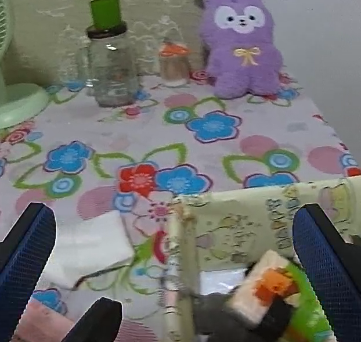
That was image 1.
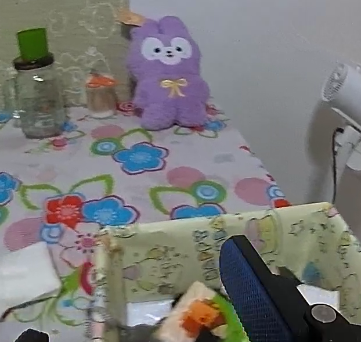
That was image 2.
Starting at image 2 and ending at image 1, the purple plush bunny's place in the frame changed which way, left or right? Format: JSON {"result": "right"}
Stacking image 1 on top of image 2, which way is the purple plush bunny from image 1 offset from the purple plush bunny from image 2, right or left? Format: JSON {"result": "right"}
